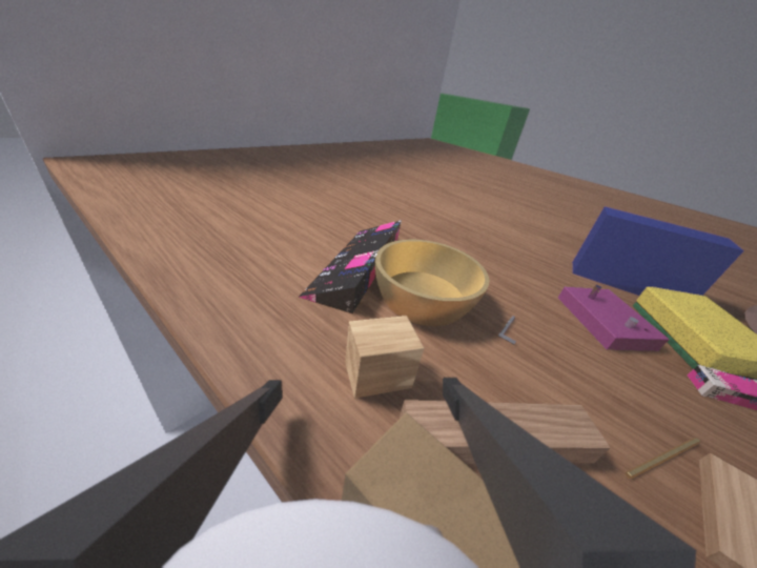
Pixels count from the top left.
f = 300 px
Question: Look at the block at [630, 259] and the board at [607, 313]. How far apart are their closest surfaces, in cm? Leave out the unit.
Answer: 4.3

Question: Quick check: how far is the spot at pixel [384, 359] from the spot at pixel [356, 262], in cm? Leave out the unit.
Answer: 13.0

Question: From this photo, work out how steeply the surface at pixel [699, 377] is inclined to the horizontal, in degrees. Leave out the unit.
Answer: 89

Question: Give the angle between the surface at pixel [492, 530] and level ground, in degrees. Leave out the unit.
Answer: 0

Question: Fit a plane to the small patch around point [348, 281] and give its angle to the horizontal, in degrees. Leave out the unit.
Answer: 29

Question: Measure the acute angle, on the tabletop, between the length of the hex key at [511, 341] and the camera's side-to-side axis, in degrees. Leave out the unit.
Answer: 52

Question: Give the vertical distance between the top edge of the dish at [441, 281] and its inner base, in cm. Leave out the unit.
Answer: 3.0

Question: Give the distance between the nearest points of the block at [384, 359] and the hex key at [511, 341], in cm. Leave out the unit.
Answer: 9.2

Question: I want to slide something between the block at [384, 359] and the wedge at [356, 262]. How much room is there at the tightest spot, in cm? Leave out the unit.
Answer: 4.8

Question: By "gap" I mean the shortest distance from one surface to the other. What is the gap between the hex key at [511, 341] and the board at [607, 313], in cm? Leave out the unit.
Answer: 6.8

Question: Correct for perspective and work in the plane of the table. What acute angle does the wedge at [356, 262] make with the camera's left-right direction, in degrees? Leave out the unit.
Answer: 73

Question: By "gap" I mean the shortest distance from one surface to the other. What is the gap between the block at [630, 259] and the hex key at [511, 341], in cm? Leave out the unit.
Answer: 15.0

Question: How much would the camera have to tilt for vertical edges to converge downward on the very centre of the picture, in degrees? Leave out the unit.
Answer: 56

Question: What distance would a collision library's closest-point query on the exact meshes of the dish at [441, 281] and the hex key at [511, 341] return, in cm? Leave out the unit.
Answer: 3.0

